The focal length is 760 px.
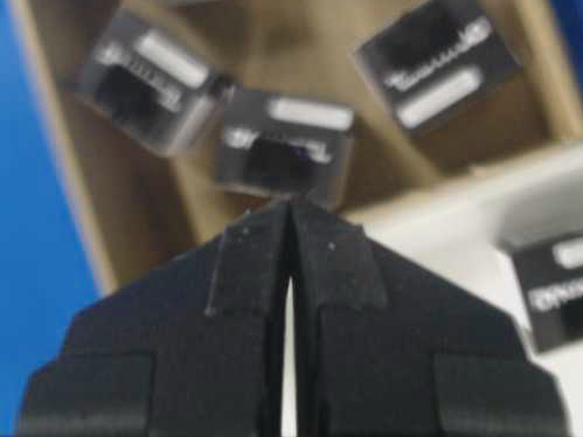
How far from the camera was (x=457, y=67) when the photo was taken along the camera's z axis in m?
0.34

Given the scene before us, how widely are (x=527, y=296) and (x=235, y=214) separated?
15.8cm

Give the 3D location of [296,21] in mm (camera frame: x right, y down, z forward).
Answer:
(3, -105, 402)

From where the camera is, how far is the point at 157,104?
0.36 m

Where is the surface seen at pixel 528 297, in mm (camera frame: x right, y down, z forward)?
(101, 33, 325)

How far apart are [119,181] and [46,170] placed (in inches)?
2.42

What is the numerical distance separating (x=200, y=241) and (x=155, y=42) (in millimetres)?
111

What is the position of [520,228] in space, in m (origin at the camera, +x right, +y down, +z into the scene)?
(0.113, 0.005, 0.377)

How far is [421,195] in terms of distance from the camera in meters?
0.33

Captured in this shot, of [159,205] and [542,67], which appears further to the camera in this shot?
[159,205]

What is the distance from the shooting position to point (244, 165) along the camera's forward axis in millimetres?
354

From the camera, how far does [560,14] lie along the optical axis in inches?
15.09

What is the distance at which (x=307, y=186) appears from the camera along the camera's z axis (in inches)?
13.79

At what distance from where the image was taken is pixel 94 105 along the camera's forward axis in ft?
1.20

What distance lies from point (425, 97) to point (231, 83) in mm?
105

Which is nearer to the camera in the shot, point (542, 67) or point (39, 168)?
point (542, 67)

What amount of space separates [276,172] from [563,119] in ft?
0.42

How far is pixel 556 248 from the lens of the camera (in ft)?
1.07

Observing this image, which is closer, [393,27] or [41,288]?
[393,27]

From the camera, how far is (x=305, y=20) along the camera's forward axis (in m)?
0.40

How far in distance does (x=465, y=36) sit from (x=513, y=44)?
0.05 meters
